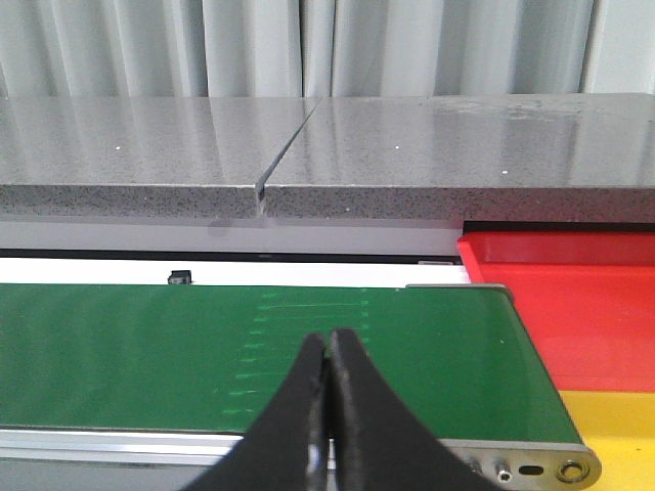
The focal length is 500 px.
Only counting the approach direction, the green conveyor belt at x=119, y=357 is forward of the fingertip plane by 170 mm.
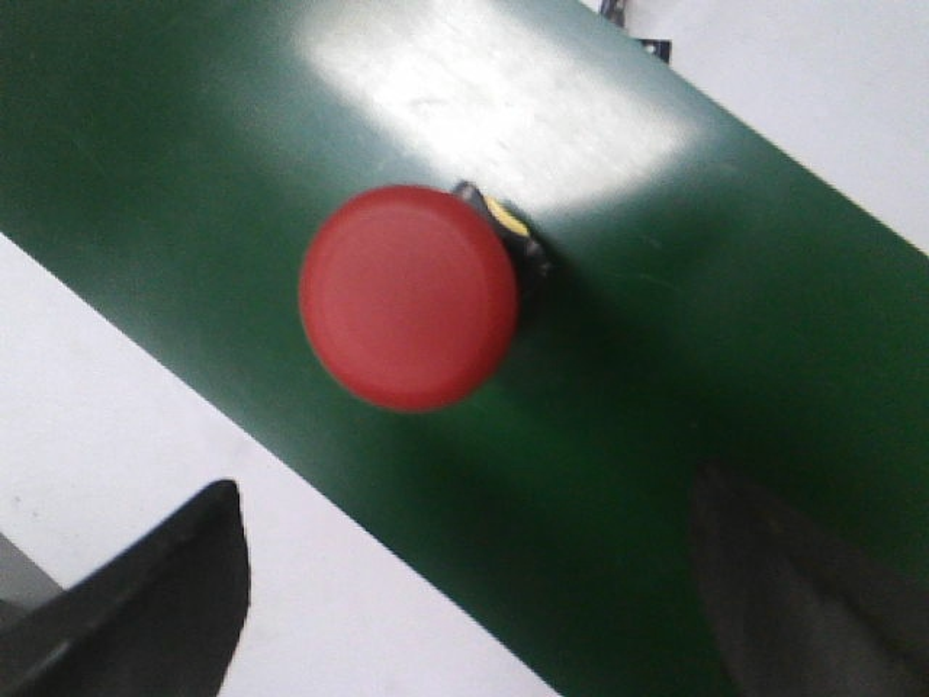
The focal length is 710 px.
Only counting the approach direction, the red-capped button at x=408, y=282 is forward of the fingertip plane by 9 mm.
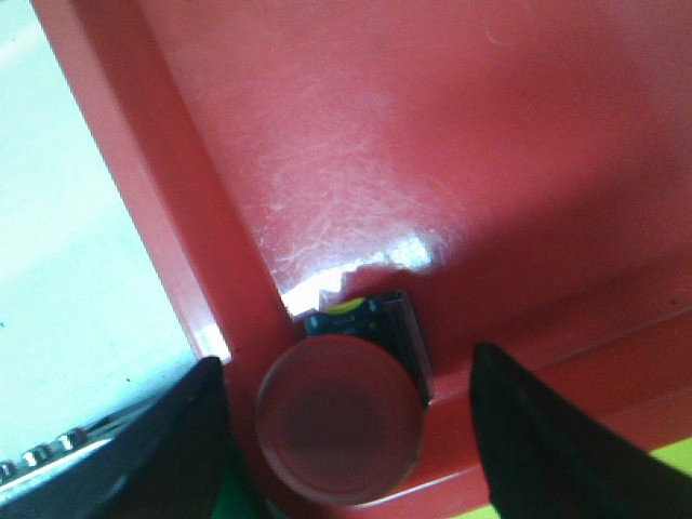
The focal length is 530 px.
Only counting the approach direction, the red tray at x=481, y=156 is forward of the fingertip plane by 82 mm.
